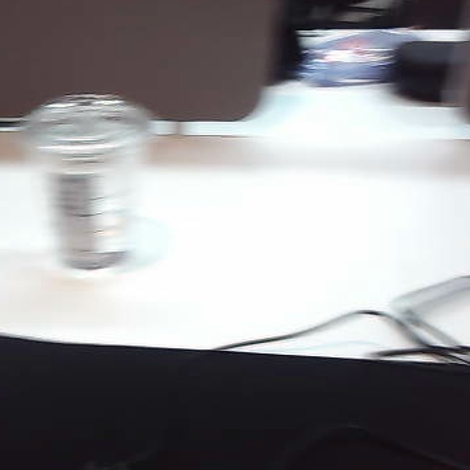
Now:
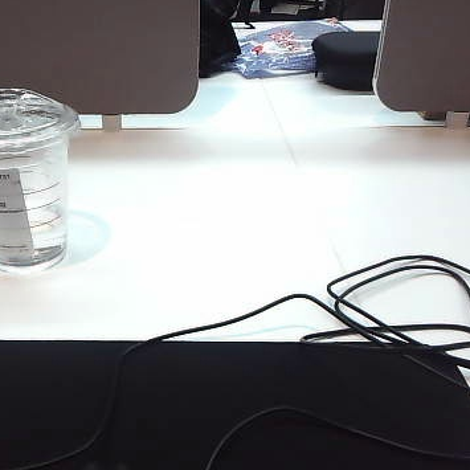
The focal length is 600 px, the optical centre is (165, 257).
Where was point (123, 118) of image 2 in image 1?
[189, 125]
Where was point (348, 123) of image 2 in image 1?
[420, 135]
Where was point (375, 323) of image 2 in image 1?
[448, 343]
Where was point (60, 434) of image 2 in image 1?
[124, 437]
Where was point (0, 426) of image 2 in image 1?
[67, 425]
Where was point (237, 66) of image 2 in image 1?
[302, 75]
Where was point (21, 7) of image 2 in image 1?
[96, 15]
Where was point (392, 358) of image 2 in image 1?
[465, 380]
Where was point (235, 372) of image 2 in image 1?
[299, 386]
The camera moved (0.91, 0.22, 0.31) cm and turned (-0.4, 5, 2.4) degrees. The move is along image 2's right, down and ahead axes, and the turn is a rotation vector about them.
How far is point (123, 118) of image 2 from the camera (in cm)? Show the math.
Same point in image 1: (189, 125)
Lens distortion: small
With the camera's turn undone = (189, 125) rotated by (0.4, -5, -2.4) degrees = (131, 121)
Disparity in x = 131 - 123 = 8 px, too small to triangulate
Estimated depth ≈ 76.6 cm
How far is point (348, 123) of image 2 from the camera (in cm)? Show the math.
Same point in image 1: (420, 135)
Lens distortion: small
With the camera's turn undone = (420, 135) rotated by (0.4, -5, -2.4) degrees = (355, 125)
Disparity in x = 355 - 348 = 7 px, too small to triangulate
Estimated depth ≈ 74.0 cm
